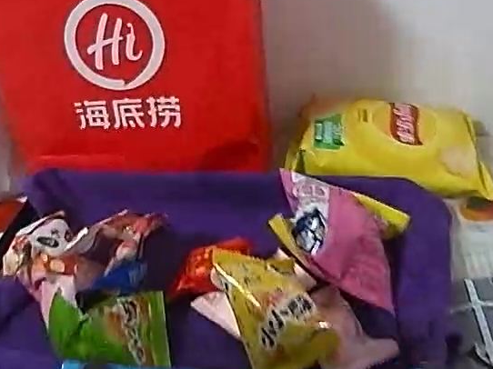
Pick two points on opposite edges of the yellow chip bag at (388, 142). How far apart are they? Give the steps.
Real span: about 16.3 cm
Endpoints: (304, 128), (478, 157)
Apparent span = sqrt((478 - 304)^2 + (157 - 128)^2) = 176 px
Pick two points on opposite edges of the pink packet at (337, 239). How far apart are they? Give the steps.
Real span: about 5.9 cm
Endpoints: (316, 276), (359, 201)
Apparent span = sqrt((359 - 316)^2 + (276 - 201)^2) = 86 px
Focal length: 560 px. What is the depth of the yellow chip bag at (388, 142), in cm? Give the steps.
Distance = focal length * real span / apparent span = 560 * 16.3 / 176 = 51.9 cm
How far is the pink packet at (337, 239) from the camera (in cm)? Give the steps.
Distance = focal length * real span / apparent span = 560 * 5.9 / 86 = 38.4 cm
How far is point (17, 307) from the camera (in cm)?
40.0
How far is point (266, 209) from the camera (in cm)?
47.3
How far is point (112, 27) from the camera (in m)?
0.409
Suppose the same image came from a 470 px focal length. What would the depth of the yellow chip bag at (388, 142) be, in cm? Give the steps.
Distance = focal length * real span / apparent span = 470 * 16.3 / 176 = 43.5 cm
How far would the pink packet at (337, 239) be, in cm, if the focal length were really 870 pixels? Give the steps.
Distance = focal length * real span / apparent span = 870 * 5.9 / 86 = 59.7 cm
